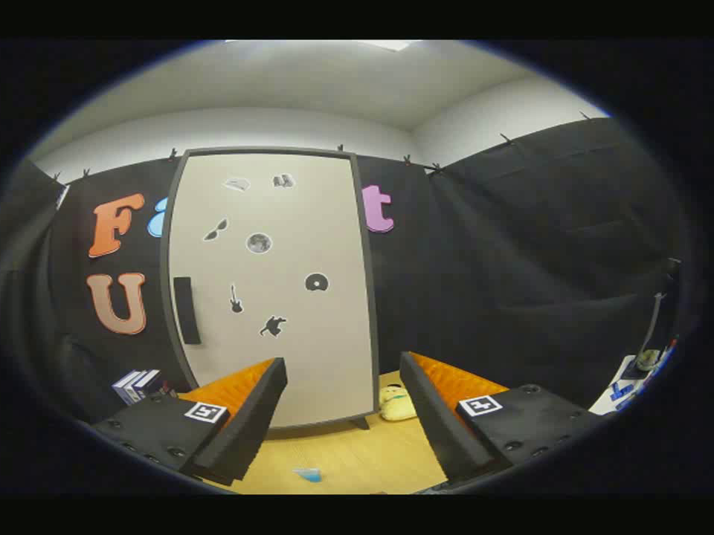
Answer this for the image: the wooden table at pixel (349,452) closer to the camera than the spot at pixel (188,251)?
no
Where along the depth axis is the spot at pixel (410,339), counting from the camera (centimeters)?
109.4 cm
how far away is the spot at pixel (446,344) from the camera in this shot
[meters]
1.146 m
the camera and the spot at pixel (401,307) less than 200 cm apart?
yes
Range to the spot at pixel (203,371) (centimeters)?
33.6 cm
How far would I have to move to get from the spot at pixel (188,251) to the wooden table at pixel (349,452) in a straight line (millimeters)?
673 mm
